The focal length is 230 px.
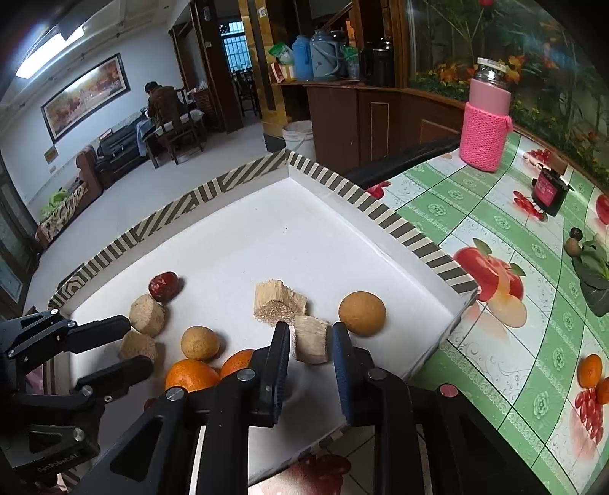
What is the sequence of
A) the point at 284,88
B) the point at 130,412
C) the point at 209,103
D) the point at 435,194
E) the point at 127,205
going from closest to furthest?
the point at 130,412 → the point at 435,194 → the point at 284,88 → the point at 127,205 → the point at 209,103

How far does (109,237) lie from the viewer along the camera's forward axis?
1709 millimetres

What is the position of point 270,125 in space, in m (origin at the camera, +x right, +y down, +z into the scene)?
(-0.333, -1.350, 1.857)

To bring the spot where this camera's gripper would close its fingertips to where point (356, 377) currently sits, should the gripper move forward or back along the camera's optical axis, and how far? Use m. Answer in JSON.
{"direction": "back", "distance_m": 0.053}

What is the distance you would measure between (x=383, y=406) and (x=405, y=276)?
0.118 m

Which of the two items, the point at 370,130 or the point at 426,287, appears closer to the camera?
the point at 426,287

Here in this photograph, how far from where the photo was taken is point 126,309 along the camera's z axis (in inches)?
6.50

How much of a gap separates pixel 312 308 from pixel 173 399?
0.108 metres

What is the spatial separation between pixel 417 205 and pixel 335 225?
4.04 inches

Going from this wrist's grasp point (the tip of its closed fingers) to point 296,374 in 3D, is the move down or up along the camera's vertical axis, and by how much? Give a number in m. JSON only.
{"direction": "down", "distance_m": 0.025}

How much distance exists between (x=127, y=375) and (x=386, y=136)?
58.25 inches

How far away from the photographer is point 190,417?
62 millimetres

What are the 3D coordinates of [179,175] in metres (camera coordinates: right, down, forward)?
(-1.447, -1.082, 2.220)

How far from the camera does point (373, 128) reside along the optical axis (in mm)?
1133

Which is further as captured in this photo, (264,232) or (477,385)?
(264,232)

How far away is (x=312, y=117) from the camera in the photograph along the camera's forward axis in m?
1.338

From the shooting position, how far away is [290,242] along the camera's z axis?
0.635 feet

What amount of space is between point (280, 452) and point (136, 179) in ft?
12.303

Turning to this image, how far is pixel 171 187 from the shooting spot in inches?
80.51

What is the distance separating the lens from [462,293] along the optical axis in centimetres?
12.6

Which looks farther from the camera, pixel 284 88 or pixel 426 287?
pixel 284 88

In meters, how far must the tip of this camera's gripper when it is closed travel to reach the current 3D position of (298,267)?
0.063

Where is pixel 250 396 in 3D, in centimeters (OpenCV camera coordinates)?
(-1.9, 4.3, 7.1)

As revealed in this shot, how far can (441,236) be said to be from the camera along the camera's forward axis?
196mm

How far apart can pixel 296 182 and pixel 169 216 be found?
13.7 cm

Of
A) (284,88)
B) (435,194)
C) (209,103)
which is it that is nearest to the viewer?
(435,194)

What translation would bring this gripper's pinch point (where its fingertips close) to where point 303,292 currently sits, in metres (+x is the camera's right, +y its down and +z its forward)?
(-0.004, -0.021, 0.035)
